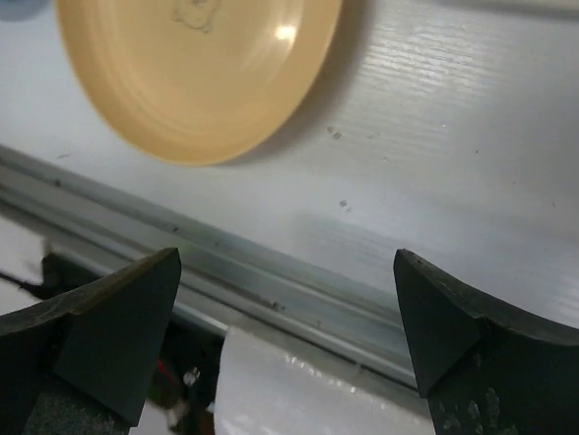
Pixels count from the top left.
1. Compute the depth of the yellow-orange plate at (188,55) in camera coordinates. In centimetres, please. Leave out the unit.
24.7
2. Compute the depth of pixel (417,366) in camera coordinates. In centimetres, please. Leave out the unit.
12.2
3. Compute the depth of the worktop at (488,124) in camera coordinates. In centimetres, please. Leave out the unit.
18.2
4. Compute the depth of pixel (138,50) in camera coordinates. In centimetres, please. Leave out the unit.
26.2
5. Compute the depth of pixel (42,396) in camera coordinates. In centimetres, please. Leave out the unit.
7.5
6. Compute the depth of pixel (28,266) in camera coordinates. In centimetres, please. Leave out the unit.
38.8
